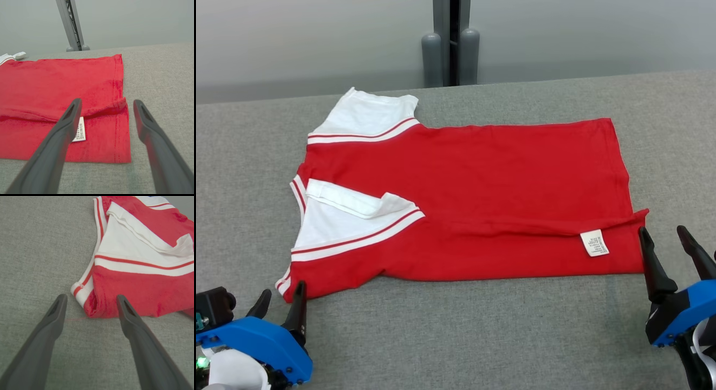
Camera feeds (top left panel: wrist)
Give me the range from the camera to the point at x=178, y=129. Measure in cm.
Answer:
16.3
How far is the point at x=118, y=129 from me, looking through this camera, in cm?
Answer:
17.1
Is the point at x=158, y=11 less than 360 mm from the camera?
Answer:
Nope
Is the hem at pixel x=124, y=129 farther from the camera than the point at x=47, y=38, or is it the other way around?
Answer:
point at x=47, y=38
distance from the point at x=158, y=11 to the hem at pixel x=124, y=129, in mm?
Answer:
566
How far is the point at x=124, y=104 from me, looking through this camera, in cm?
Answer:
18.6
